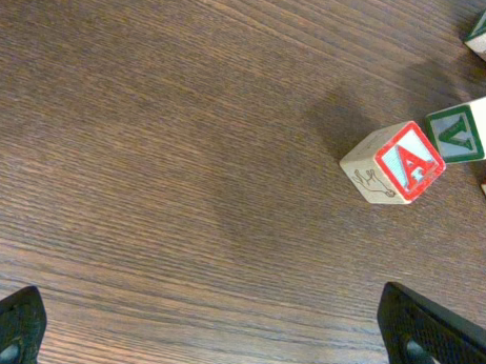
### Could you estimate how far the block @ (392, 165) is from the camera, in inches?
Its depth is about 6.3 inches.

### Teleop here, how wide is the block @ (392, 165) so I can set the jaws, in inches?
Something like 1.6 inches.

